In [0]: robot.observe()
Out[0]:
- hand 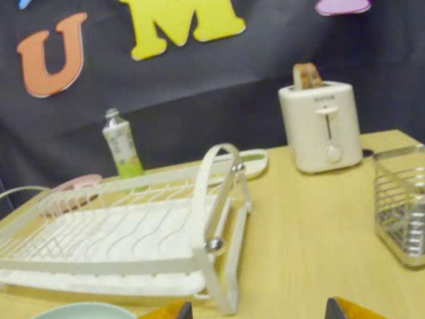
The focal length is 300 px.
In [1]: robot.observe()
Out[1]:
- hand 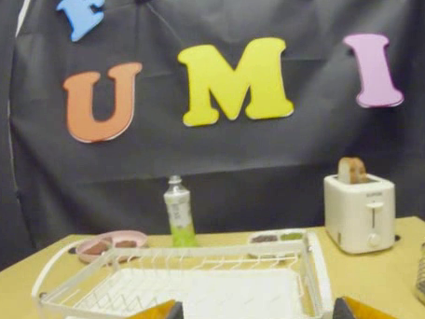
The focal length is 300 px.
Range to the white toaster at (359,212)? 553 mm.
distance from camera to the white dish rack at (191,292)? 478 mm.
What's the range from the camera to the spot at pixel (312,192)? 900 mm.
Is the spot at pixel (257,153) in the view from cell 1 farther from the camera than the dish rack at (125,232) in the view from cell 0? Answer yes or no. Yes.
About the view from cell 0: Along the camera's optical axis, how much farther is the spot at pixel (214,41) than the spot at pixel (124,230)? 326 mm.
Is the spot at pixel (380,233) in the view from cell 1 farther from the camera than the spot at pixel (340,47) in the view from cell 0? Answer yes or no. No.
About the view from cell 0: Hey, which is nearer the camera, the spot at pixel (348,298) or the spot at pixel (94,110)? The spot at pixel (348,298).
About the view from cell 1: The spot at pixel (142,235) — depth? 863 mm.
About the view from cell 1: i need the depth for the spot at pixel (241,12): 939 mm.
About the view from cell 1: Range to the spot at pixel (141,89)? 989 mm.
